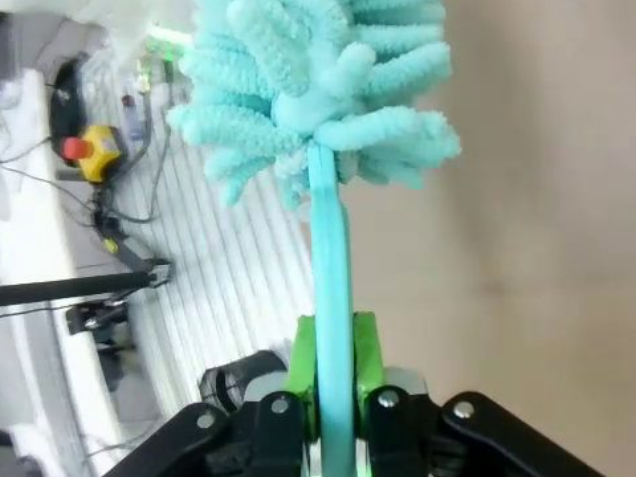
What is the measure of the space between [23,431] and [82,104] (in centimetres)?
75.6

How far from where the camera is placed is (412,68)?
120mm

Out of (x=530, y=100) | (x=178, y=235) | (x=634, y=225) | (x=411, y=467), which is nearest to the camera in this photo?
(x=411, y=467)

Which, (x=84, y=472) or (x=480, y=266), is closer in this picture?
(x=480, y=266)

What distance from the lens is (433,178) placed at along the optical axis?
0.360 meters

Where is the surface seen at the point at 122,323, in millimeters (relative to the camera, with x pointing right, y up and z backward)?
(-347, -155, -792)

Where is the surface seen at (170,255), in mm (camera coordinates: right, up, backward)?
(-235, -28, -734)

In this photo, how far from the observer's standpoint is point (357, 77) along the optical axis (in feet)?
0.372

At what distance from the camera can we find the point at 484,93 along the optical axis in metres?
0.334

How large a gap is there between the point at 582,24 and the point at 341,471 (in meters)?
0.336

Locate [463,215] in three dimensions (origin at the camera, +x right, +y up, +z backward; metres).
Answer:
(0.109, 0.017, -0.348)

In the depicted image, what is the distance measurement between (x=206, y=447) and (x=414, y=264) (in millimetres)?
295

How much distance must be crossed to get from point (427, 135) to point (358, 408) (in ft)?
0.241

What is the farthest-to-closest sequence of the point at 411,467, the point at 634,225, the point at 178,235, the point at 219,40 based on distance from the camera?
the point at 178,235
the point at 634,225
the point at 219,40
the point at 411,467

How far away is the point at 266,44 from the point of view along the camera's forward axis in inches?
4.28

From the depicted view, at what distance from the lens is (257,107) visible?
12.9 centimetres

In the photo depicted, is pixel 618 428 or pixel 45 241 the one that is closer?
pixel 618 428

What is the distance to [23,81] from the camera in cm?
80.5

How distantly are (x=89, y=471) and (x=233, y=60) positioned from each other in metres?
0.877

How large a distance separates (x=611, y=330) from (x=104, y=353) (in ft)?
2.429

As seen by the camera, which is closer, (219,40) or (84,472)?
(219,40)

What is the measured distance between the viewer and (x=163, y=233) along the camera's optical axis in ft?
2.428

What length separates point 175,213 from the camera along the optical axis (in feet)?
2.369
